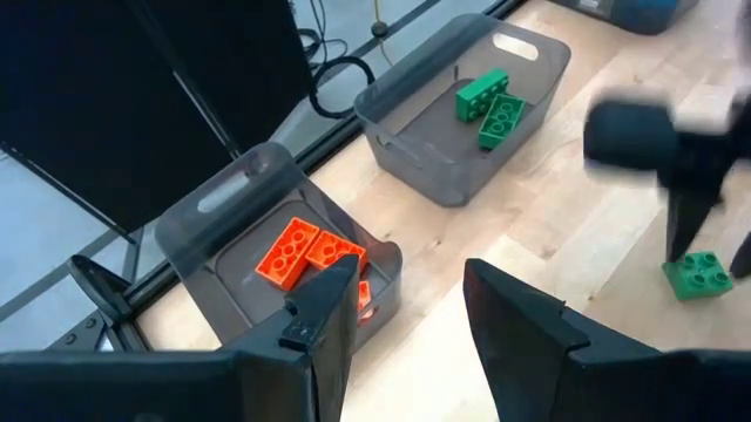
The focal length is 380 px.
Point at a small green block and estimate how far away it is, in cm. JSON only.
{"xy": [697, 276], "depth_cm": 29.4}
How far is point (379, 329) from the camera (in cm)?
33.0
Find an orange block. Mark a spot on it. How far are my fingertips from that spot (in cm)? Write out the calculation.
Where the fingertips would meet: at (413, 281), depth ≈ 11.0 cm
Orange block: at (283, 264), depth ≈ 34.9 cm
Ahead = object depth − fingertip depth = 34.9 − 11.0 = 23.9 cm
Right of the fingertips ≈ -9.8 cm
Down from the fingertips ≈ 2.6 cm
Total distance = √(ahead² + right² + down²) = √(23.9² + (-9.8)² + 2.6²) = 26.0 cm
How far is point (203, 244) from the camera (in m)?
0.38
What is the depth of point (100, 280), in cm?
36.3
